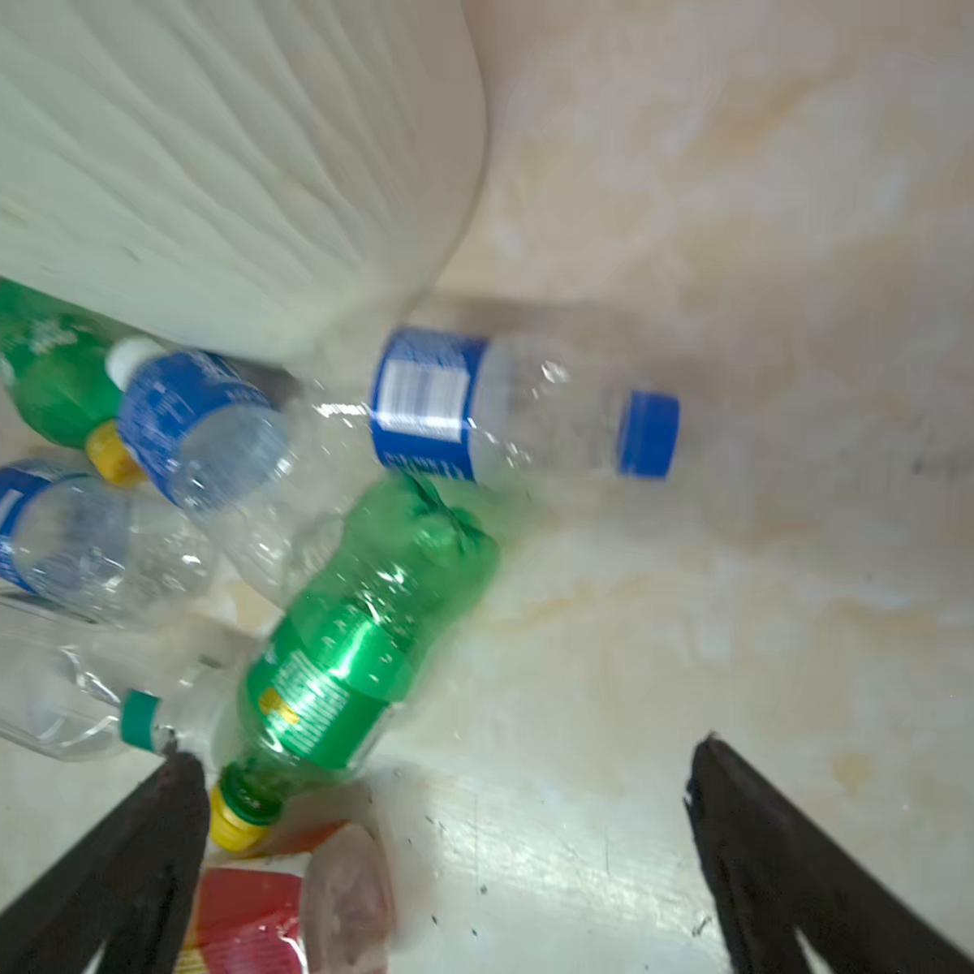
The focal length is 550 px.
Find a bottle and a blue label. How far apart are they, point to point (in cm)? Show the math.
Bottle: pixel (92, 545), depth ~ 25.5 cm
Blue label: pixel (428, 370), depth ~ 20.5 cm
Offset in the image plane ~ 17.2 cm
Depth offset = 25.5 - 20.5 = 5.0 cm
Total distance = sqrt(offset in the image plane**2 + depth offset**2) = sqrt(17.2**2 + 5.0**2) = 17.9 cm
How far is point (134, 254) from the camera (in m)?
0.178
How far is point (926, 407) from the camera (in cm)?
19.5
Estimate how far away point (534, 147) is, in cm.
26.8
